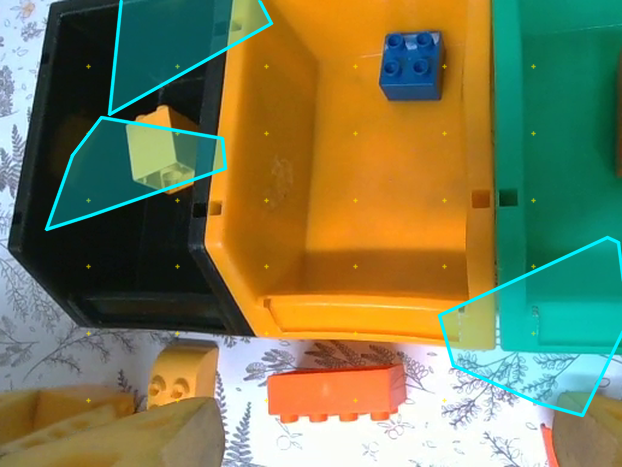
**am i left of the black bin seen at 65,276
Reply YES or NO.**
NO

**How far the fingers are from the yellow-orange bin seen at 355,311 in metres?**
Around 0.122 meters to the yellow-orange bin seen at 355,311.

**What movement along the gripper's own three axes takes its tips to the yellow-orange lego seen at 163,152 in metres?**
To get to the yellow-orange lego seen at 163,152: 0.129 meters left, 0.001 meters up and 0.202 meters forward.

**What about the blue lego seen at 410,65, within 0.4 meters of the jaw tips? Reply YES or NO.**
YES

